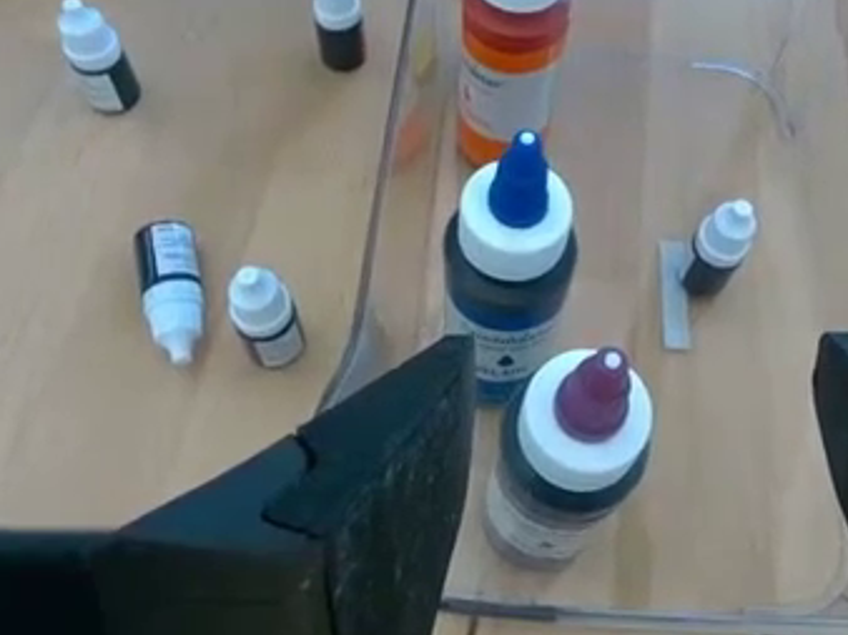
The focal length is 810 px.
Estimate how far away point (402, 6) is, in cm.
36.3
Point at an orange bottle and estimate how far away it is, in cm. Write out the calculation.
Position in the image: (518, 1)
Edges: (462, 15), (567, 18)
Apparent size = sqrt((567 - 462)**2 + (18 - 15)**2) = 105 px
Actual size ~ 3.3 cm
Depth = focal length * actual size / apparent size = 810 * 3.3 / 105 = 25.5 cm
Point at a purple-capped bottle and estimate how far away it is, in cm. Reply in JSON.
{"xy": [578, 422], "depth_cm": 16.3}
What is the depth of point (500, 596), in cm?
24.0
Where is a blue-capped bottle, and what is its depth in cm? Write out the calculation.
Position in the image: (510, 227)
Edges: (445, 267), (573, 267)
Apparent size = 573 - 445 = 128 px
Actual size ~ 3.2 cm
Depth = focal length * actual size / apparent size = 810 * 3.2 / 128 = 20.2 cm
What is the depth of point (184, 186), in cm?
30.0
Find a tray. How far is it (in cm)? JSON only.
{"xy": [751, 89], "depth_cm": 36.2}
